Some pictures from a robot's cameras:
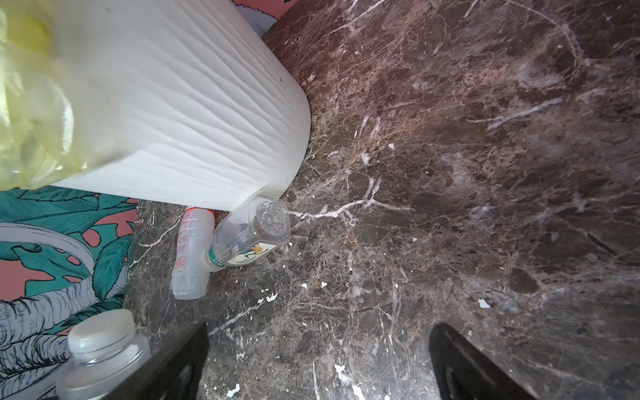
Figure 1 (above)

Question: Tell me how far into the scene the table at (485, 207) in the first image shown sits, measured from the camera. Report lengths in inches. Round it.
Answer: 7 in

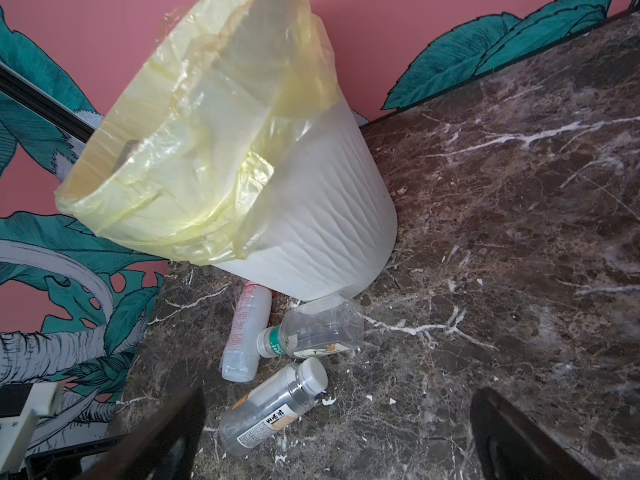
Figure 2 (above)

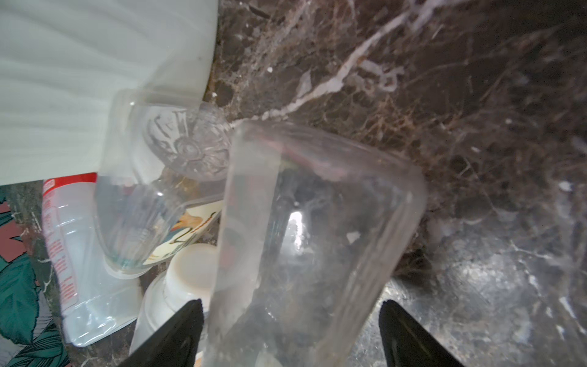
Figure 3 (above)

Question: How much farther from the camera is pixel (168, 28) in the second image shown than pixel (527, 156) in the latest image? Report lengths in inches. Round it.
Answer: 10 in

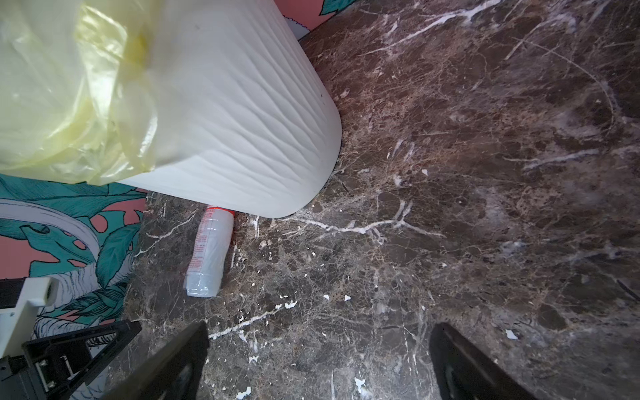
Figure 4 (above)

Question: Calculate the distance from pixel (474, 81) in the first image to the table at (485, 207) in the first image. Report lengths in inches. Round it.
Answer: 4 in

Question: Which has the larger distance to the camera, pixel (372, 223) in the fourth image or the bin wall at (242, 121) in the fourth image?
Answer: pixel (372, 223) in the fourth image

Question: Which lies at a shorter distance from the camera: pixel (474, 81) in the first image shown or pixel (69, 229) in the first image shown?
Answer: pixel (474, 81) in the first image shown

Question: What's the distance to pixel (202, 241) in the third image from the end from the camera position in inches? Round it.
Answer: 8 in

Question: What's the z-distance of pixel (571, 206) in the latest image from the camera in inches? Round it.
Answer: 7 in

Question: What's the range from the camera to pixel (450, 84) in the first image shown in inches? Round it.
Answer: 9 in

